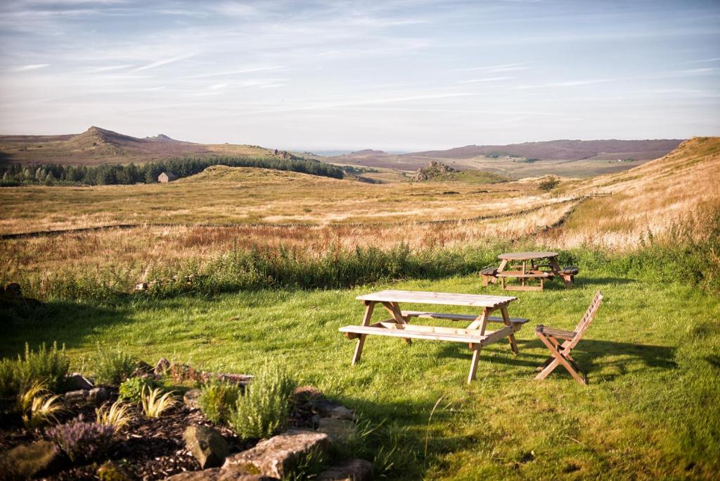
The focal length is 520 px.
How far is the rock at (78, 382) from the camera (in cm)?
551.6
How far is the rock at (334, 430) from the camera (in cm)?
513.7
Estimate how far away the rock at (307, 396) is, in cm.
586.5
